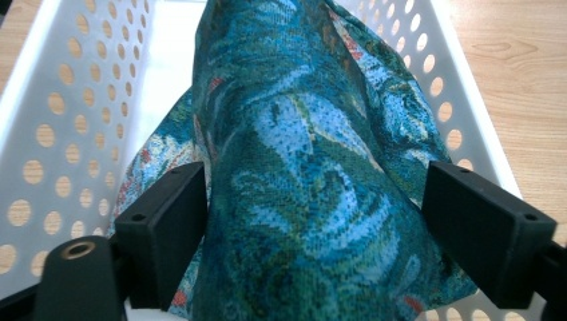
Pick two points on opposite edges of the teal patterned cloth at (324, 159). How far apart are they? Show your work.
Real span: about 13.9 cm
Edges: (134, 159), (448, 159)
Span in the image = 448 - 134 = 314 px
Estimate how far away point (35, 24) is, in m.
0.105
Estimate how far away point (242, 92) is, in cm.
7.6
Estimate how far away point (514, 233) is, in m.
0.061
